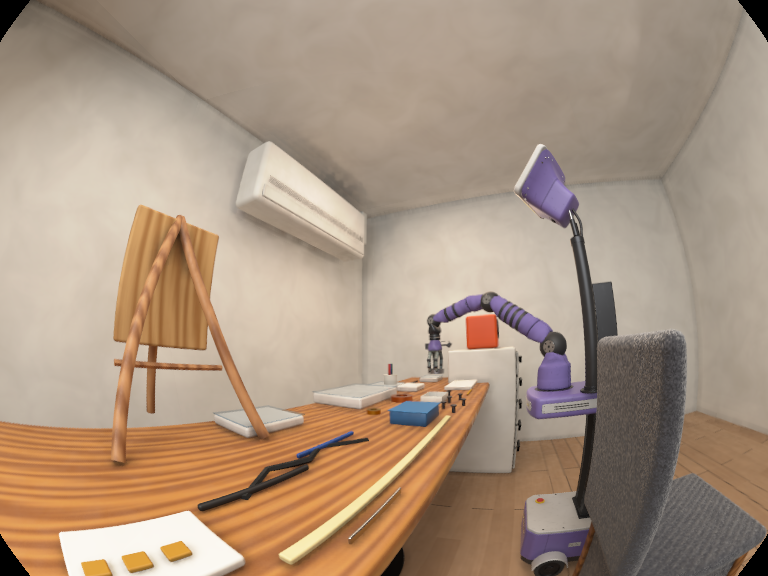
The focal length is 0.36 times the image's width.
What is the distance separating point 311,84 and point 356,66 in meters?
0.338

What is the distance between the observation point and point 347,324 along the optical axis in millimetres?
2985

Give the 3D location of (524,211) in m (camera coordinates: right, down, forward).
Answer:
(1.546, -0.842, 2.677)

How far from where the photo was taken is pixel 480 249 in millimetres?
2827

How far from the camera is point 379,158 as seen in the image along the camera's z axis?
7.646ft

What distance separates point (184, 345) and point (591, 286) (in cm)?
138.0

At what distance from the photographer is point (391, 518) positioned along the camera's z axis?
324 mm

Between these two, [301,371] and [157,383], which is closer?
[157,383]

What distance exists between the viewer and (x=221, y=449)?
0.530 metres

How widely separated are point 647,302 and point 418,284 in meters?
2.602

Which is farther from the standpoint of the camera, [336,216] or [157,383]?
[336,216]

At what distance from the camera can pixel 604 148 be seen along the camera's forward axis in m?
1.782

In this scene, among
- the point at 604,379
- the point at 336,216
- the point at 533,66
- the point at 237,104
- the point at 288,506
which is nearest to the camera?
the point at 288,506

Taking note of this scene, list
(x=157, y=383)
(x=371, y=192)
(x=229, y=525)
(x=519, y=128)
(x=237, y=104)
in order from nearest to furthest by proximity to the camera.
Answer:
1. (x=229, y=525)
2. (x=157, y=383)
3. (x=237, y=104)
4. (x=519, y=128)
5. (x=371, y=192)

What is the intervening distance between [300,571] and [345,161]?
2658 millimetres

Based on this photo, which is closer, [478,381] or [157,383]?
[157,383]

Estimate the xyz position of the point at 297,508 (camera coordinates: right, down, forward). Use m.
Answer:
(-0.143, 0.365, 0.337)

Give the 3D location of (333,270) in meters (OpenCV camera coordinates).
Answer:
(-0.530, -0.184, 2.847)

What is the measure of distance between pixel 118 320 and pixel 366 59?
181.5 centimetres

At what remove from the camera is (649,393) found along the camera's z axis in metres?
0.303

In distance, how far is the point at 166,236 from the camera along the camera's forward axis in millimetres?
656

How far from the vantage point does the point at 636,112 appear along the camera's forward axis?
1.237 meters

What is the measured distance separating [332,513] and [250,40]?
2.087 m
